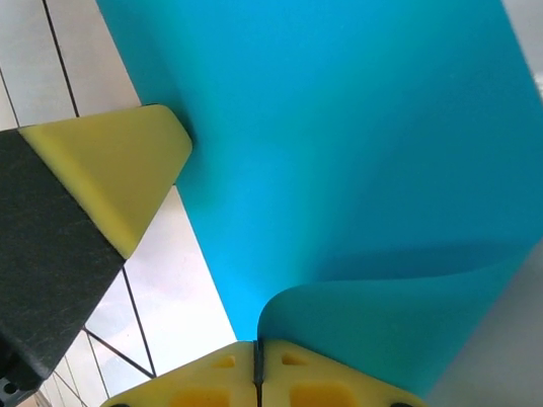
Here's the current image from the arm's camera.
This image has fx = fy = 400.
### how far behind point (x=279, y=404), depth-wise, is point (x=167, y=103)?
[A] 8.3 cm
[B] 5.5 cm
B

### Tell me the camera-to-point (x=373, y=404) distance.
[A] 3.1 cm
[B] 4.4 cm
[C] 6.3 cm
C

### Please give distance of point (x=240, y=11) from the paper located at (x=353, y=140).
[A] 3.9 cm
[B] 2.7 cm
A

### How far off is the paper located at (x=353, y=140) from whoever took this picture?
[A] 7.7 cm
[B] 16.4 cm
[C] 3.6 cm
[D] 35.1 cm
A

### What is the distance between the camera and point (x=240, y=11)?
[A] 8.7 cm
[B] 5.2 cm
A

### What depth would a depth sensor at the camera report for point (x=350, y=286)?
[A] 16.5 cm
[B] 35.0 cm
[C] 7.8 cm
C

